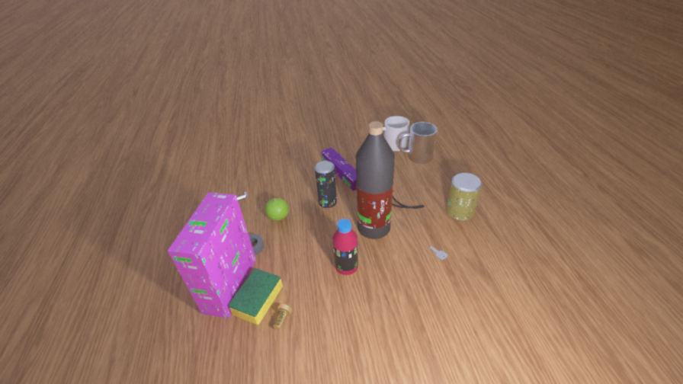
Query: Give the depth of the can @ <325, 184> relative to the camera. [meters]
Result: 0.980
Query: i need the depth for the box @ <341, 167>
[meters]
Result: 1.123
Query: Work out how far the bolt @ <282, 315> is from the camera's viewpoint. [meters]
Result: 0.772
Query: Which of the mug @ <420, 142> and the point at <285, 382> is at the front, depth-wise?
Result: point at <285, 382>
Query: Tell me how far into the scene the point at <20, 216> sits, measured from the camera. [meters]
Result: 1.076
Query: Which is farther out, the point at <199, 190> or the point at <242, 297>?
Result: point at <199, 190>
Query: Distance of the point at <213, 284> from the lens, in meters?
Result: 0.714
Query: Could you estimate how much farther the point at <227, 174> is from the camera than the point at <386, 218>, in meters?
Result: 0.270
